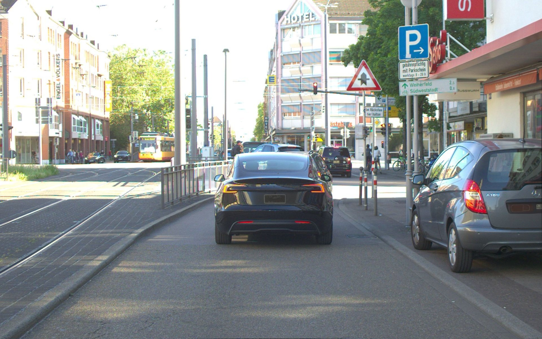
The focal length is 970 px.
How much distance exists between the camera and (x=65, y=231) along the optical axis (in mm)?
17043

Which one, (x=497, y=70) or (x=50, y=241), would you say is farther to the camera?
(x=497, y=70)

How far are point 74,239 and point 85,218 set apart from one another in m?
4.72

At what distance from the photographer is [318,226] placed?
46.5 ft

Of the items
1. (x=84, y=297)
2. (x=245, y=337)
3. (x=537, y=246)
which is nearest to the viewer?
(x=245, y=337)

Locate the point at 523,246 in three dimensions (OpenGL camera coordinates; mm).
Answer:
(2907, -909, -11051)

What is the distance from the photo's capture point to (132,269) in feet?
40.5

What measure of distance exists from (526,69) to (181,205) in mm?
8932

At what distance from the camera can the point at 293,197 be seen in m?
14.2

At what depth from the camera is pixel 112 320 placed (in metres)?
8.72

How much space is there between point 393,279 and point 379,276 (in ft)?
0.92

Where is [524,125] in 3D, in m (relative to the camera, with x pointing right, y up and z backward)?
(6.27, 0.99, -23.79)

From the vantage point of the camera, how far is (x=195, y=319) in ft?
28.4

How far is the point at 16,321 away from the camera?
8153 mm

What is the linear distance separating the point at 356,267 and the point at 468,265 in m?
1.78

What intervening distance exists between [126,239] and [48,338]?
24.3 ft

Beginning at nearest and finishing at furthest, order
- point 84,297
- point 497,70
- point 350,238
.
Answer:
1. point 84,297
2. point 350,238
3. point 497,70

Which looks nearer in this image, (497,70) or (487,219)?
(487,219)

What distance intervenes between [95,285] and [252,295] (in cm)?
193

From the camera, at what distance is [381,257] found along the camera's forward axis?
13.6m

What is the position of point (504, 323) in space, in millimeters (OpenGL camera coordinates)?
(2057, -1360, -8448)

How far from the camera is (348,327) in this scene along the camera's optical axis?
330 inches

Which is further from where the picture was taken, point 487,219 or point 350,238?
point 350,238
